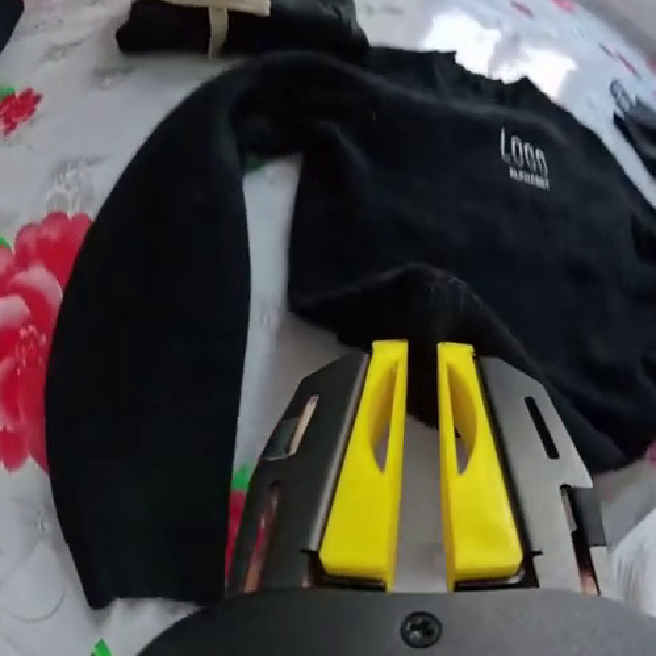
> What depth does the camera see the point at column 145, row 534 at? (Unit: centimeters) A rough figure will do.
19cm
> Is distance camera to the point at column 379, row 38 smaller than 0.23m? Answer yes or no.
No
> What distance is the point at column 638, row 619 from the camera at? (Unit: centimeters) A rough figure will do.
3cm
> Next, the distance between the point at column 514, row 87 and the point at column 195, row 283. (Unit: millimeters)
503mm
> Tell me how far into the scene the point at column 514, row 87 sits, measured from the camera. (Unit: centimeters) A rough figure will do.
42cm
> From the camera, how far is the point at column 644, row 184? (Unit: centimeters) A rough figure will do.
48cm
